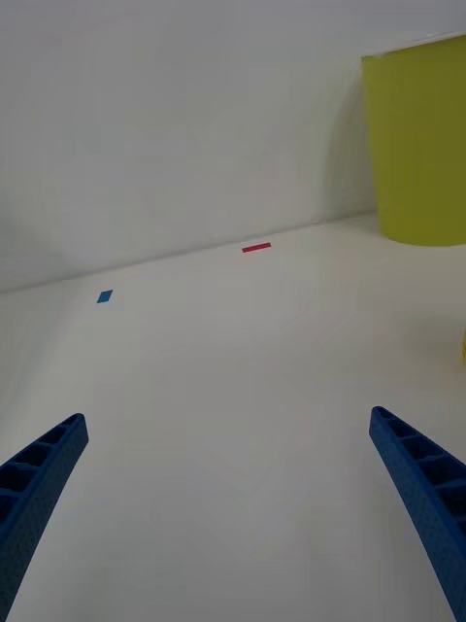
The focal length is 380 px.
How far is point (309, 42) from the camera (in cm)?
50.1
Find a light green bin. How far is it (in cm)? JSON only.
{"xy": [416, 146], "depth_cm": 43.7}
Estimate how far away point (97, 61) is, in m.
0.488
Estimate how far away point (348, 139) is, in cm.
56.8
